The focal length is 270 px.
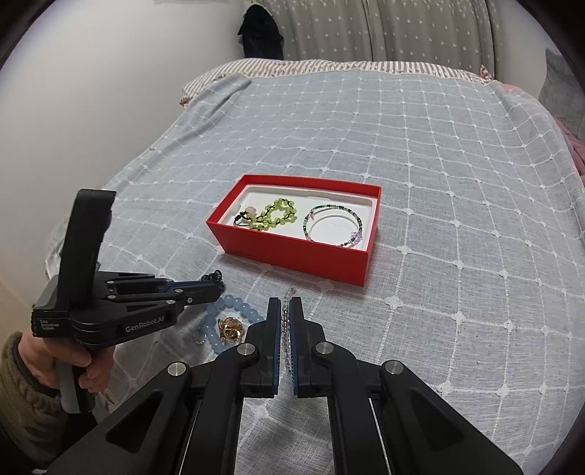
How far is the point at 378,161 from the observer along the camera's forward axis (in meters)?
0.363

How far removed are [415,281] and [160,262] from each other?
33.0 centimetres

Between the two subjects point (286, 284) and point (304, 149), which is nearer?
point (286, 284)

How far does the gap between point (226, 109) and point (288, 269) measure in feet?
2.545

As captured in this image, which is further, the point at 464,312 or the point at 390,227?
the point at 390,227

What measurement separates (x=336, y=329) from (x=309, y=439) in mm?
102

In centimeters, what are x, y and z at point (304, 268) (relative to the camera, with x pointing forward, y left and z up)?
(23.3, -2.0, -2.1)

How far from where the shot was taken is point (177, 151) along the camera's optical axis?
62.5 centimetres

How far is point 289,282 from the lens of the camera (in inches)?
9.34

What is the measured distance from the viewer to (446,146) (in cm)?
38.1

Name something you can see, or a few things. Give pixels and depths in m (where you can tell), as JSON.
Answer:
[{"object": "black hair clip", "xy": [214, 275]}, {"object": "small ring", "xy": [199, 338]}, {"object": "thin clear bracelet", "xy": [289, 292]}, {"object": "thin multicolour bracelet", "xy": [332, 226]}, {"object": "red box", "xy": [292, 256], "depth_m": 0.223}, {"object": "blue bead bracelet", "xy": [233, 306]}]

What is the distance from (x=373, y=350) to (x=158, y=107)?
6.199 feet

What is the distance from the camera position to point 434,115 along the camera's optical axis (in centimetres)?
44.1

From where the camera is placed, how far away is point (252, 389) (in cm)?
5.5

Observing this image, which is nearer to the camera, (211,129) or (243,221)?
(243,221)

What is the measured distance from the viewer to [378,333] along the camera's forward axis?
17.8 cm

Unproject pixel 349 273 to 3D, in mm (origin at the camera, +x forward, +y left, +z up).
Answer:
(208, -62, -25)

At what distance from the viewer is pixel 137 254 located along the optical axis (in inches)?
12.59
